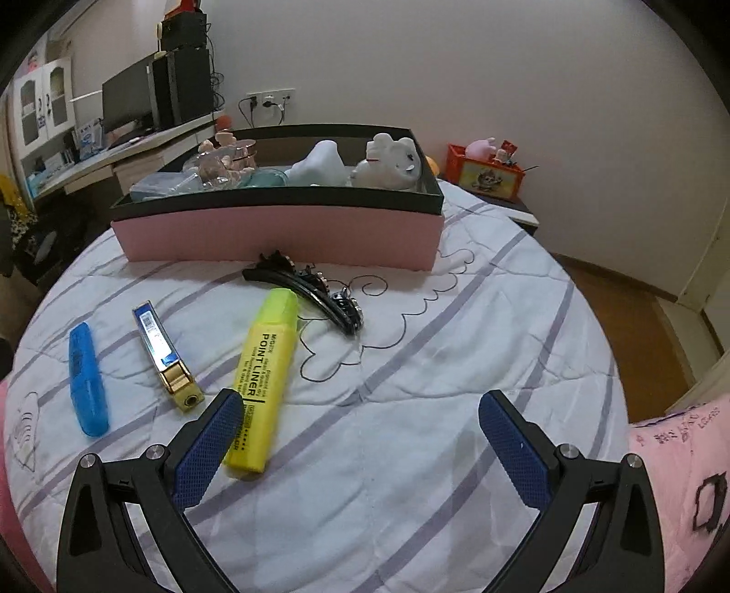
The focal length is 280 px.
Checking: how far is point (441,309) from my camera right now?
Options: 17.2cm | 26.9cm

17.2cm

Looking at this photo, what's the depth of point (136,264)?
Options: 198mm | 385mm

198mm

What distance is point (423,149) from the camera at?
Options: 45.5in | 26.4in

45.5in

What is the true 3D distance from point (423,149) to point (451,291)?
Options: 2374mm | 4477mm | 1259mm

1259mm

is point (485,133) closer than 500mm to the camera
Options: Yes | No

No

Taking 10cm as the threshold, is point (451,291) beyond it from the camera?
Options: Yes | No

Yes

